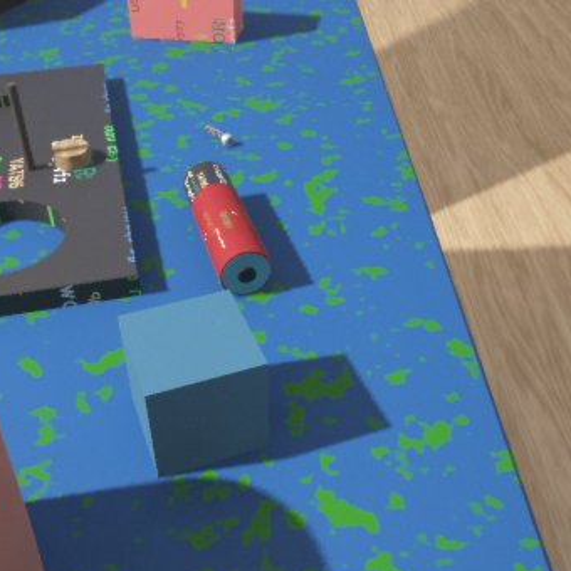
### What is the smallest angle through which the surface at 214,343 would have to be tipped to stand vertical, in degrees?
90°

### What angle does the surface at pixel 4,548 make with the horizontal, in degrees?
89°

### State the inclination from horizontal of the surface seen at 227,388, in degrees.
90°

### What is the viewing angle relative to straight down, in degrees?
51°

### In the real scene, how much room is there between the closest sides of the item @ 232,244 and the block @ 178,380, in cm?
3.9 cm

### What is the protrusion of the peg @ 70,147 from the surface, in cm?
0.7 cm

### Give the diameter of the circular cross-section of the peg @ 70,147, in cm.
1.7 cm

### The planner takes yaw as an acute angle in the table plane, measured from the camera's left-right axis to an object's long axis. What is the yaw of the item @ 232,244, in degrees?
73°

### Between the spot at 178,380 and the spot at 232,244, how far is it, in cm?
8.9 cm

